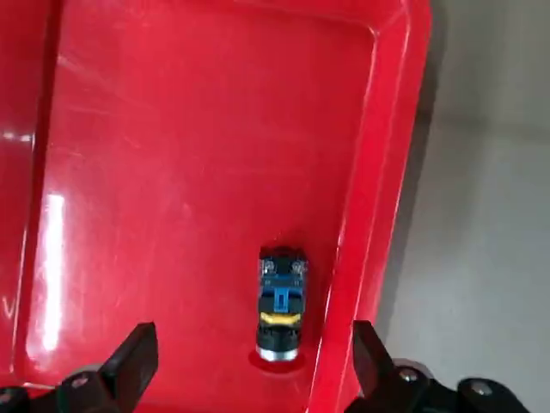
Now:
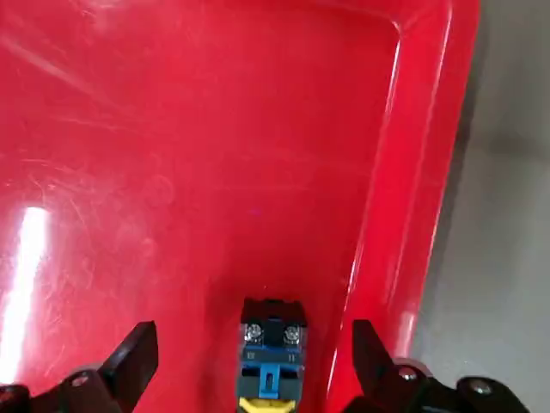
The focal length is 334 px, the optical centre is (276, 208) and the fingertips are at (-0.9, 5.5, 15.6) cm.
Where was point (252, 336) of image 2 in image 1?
[268, 269]
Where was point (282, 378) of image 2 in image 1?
[290, 297]
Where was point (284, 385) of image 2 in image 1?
[291, 303]
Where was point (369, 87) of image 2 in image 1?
[352, 81]
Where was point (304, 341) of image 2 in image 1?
[305, 272]
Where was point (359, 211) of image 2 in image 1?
[345, 179]
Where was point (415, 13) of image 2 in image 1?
[385, 23]
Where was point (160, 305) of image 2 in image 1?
[198, 254]
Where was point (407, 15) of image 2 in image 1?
[380, 24]
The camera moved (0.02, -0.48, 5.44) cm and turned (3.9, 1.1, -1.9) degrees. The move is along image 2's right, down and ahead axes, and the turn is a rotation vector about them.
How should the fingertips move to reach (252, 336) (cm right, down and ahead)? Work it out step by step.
In image 1: (268, 269)
Lens distortion: small
Without the rotation = (268, 269) rotated by (-3.9, -1.1, 1.9) degrees = (259, 292)
Shift in y = 292 - 336 = -44 px
Pixels from centre = 292 - 208 = 84 px
Depth = (focal length * move down - pixels from centre * move ahead) / shift = (334 * (-0.48) - 84 * 5.44) / (-44) = (-160.32 - 456.96) / (-44) = -617.28 / (-44) = 14.0 cm
Right of the camera = (x - centre x) * depth / focal length = (252 - 276) * 14.0 / 334 = -1.0 cm
Down from the camera = (y - centre y) * depth / focal length = (336 - 208) * 14.0 / 334 = 5.4 cm
Offset = (right, down, depth) - fingertips = (-1.0, 5.4, 14.0) - (-0.9, 5.5, 15.6) = (-0.1, -0.1, -1.6) cm
Between the fingers? yes
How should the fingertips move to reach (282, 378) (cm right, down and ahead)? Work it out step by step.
In image 1: (290, 297)
Lens distortion: small
Without the rotation = (290, 297) rotated by (-3.9, -1.1, 1.9) degrees = (280, 322)
Shift in y = 322 - 378 = -56 px
Pixels from centre = 322 - 208 = 114 px
Depth = (focal length * move down - pixels from centre * move ahead) / shift = (334 * (-0.48) - 114 * 5.44) / (-56) = (-160.32 - 620.16) / (-56) = -780.48 / (-56) = 13.9 cm
Right of the camera = (x - centre x) * depth / focal length = (282 - 276) * 13.9 / 334 = 0.2 cm
Down from the camera = (y - centre y) * depth / focal length = (378 - 208) * 13.9 / 334 = 7.1 cm
Offset = (right, down, depth) - fingertips = (0.2, 7.1, 13.9) - (-0.9, 5.5, 15.6) = (1.1, 1.6, -1.7) cm
Between the fingers? maybe
